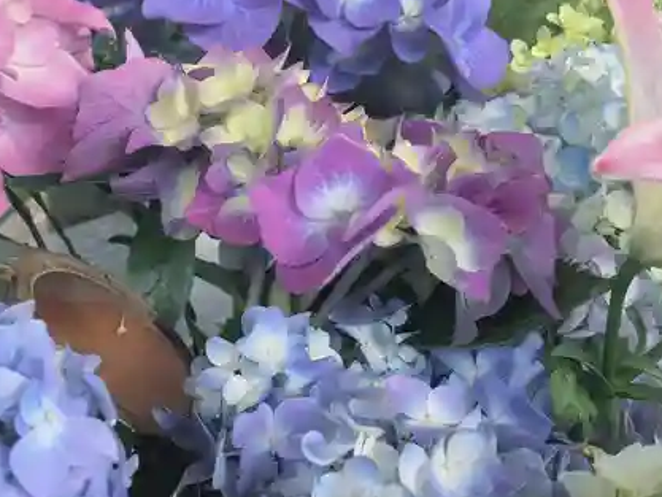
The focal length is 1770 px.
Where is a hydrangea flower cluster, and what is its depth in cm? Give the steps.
Location: (315, 175)
Opposite edges: (81, 108), (553, 242)
Apparent span = √((553 - 81)² + (242 - 108)²) = 491 px
Real span ≈ 16.5 cm
Distance from the camera = focal length × real span / apparent span = 1770 × 16.5 / 491 = 59.5 cm
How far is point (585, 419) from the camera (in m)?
0.613
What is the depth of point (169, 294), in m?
0.630
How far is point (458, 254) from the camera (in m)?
0.583
